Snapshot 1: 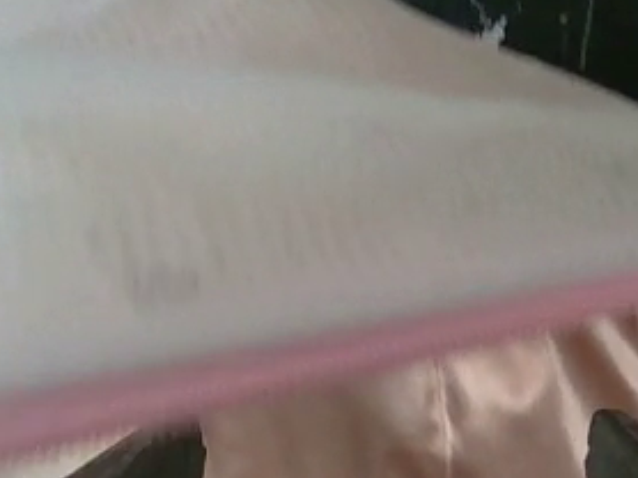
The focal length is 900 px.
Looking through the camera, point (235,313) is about 10.3cm away.
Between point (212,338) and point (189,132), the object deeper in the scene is point (189,132).
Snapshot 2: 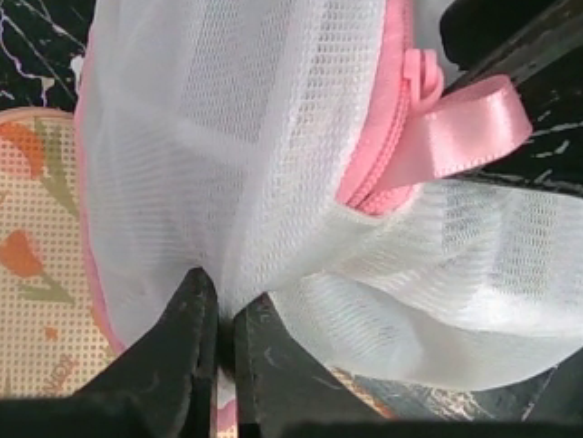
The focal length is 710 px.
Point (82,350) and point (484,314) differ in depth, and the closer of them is point (484,314).
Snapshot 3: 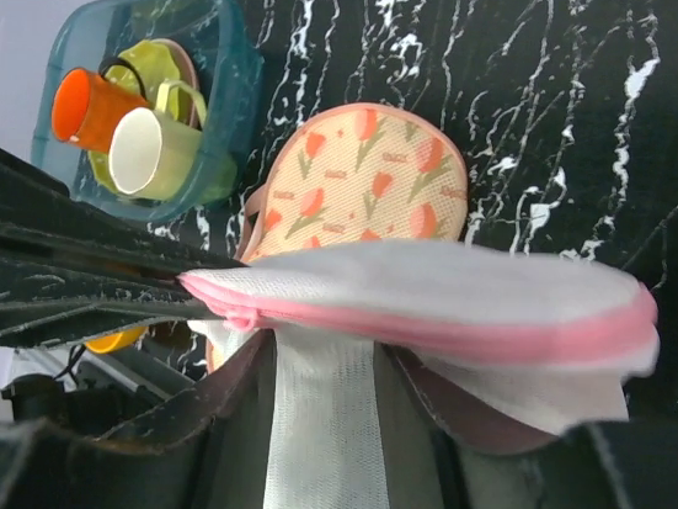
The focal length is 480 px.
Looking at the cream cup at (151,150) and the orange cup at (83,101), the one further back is the orange cup.
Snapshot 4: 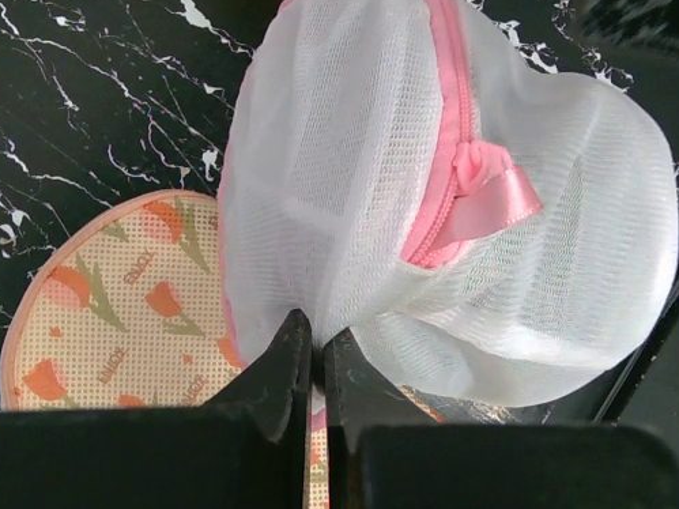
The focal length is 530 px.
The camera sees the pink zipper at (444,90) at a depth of 12.3cm.
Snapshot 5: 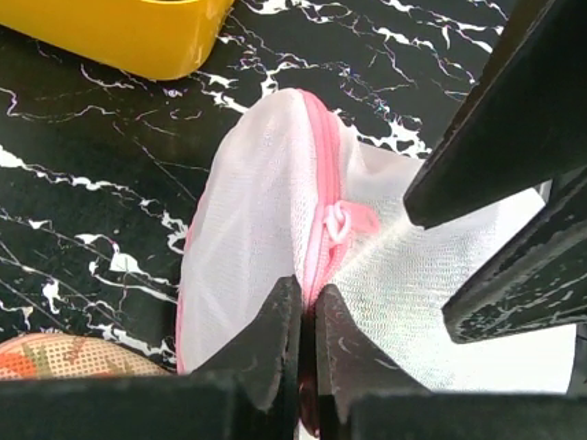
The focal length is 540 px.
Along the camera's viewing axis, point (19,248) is 35.9cm out.
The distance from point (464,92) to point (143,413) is 48.4cm.
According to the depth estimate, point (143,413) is 3.3cm from the camera.
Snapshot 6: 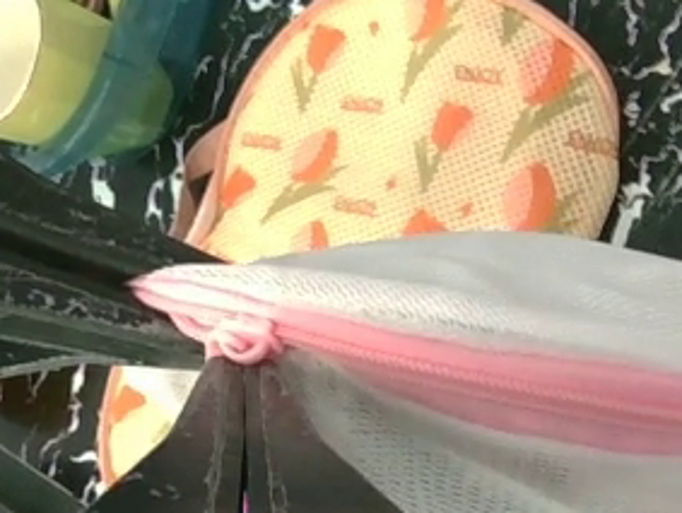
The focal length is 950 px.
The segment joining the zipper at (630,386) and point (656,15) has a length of 30.6cm.
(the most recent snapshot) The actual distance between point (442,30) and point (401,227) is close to 8.8cm.
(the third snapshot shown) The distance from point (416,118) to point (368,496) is 30.7cm.
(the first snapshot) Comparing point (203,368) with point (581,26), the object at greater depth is point (581,26).
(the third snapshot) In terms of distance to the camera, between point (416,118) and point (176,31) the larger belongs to point (176,31).
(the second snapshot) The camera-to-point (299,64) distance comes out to 11.4cm.
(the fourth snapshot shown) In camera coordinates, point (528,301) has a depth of 17.5cm.
